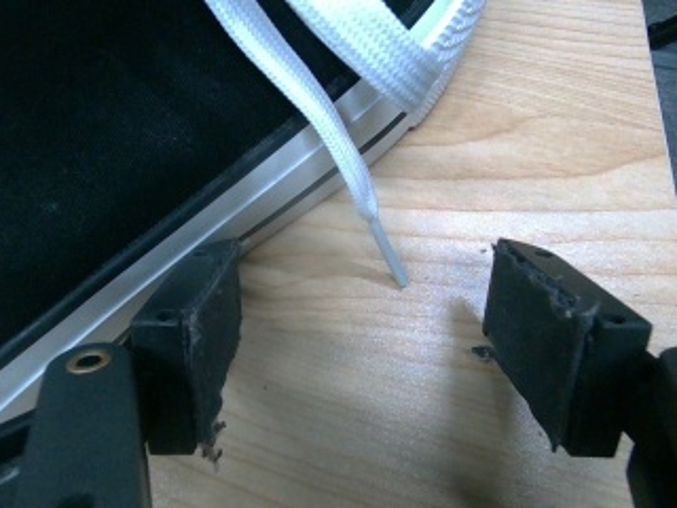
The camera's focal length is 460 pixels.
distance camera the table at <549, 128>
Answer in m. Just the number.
0.144
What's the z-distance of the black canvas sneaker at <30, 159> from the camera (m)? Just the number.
0.069
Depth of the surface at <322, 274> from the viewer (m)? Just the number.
0.118
